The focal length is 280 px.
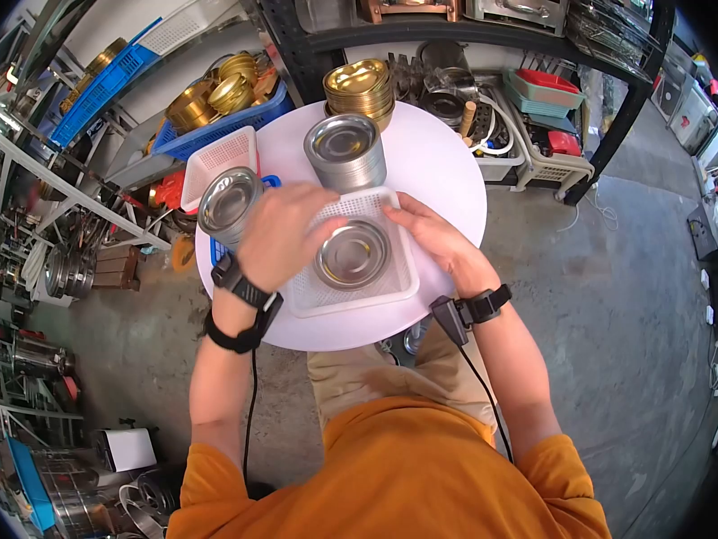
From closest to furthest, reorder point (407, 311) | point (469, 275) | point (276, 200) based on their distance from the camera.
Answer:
point (276, 200) → point (469, 275) → point (407, 311)

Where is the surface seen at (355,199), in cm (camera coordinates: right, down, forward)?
(-0.5, -10.4, 40.5)

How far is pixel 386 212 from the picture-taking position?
0.367 m

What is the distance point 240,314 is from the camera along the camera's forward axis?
0.827ft

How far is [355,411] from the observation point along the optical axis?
494 millimetres

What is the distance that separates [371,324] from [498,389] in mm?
210

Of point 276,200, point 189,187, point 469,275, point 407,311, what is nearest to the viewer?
point 276,200

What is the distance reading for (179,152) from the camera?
0.770 m

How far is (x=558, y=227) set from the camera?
1.052 m

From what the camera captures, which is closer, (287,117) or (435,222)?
(435,222)

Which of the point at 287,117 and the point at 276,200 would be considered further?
the point at 287,117

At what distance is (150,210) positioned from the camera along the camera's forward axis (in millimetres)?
1359

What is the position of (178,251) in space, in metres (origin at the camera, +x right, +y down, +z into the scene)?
(-1.058, -0.107, 1.366)

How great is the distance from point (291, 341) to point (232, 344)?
0.542ft

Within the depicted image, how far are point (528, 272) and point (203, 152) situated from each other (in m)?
1.235

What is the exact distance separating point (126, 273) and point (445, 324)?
1.876 m

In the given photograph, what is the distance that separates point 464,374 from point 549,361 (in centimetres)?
76.5

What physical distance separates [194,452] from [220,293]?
0.197 metres

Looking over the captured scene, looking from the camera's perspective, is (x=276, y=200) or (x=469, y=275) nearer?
(x=276, y=200)

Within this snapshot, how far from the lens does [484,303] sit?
0.315 meters

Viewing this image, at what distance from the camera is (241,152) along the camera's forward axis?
1.780 feet

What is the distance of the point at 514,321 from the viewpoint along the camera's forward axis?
1.013 ft

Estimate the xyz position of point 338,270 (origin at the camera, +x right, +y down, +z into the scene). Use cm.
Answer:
(-3.2, 0.1, 42.6)
